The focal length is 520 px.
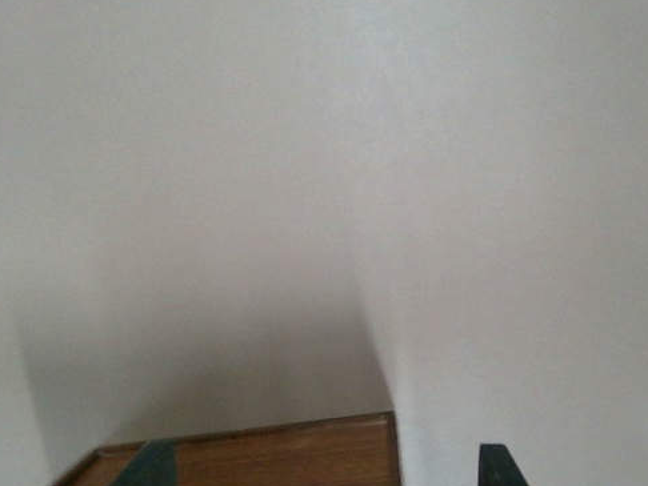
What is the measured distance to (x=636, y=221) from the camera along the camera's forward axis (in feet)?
1.72

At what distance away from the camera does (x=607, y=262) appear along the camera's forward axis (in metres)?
0.53

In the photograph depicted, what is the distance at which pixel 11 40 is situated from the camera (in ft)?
1.89

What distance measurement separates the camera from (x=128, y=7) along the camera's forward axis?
561mm

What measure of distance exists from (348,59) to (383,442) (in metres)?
0.39

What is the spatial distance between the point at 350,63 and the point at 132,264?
31.6 centimetres

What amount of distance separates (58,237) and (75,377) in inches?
6.21

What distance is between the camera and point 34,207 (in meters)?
0.58

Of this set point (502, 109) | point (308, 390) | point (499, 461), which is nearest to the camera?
point (499, 461)

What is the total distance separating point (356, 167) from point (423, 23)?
0.526 ft

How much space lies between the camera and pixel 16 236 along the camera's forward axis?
1.925ft

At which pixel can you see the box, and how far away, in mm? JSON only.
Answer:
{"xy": [262, 481], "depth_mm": 448}

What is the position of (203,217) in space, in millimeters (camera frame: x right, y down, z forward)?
(-128, -26, 566)

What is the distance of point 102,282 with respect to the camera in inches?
22.87

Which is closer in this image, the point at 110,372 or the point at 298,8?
the point at 298,8

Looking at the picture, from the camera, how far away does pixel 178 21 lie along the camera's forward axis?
21.94 inches

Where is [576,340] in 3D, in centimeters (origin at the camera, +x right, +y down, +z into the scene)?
(27.4, 10.5, 53.6)

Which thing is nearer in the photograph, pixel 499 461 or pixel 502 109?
pixel 499 461
